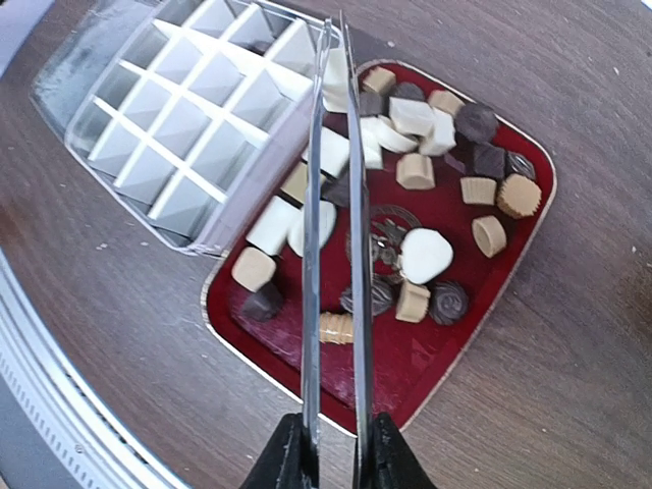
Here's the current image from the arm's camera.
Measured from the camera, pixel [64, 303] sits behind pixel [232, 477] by 4.1 cm.
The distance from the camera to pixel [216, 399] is 24.1 cm.
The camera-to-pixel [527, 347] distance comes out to 21.4 cm.
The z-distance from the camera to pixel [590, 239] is 21.5 cm.
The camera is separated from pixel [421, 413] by 22.0 cm.
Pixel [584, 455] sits 19.3 cm from the camera.
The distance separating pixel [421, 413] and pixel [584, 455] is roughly 15.8 cm.
